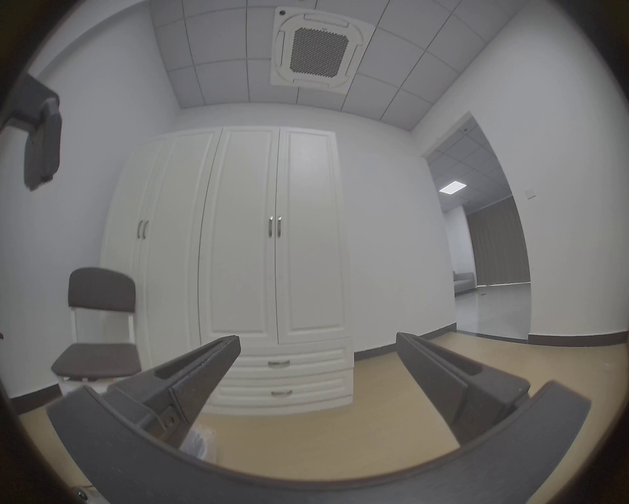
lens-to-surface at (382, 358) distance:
1.36 m
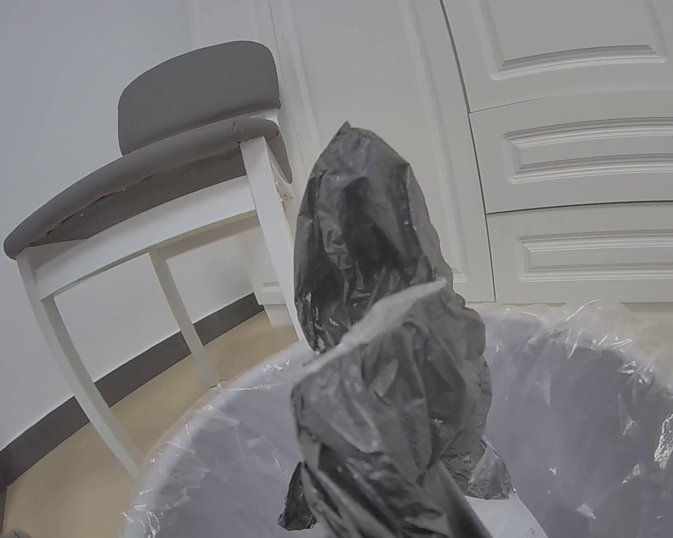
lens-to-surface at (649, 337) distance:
0.32 m
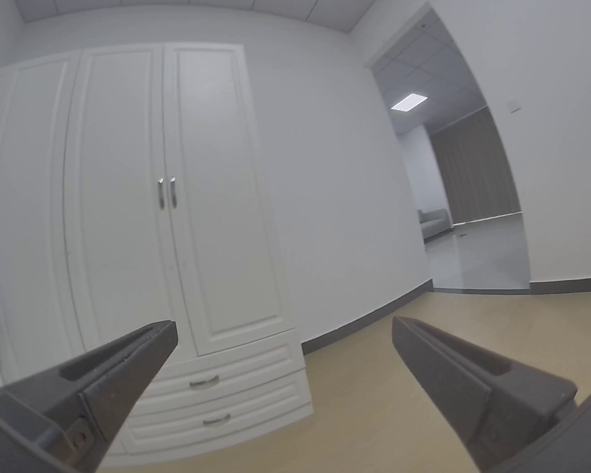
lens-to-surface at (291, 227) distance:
1.55 m
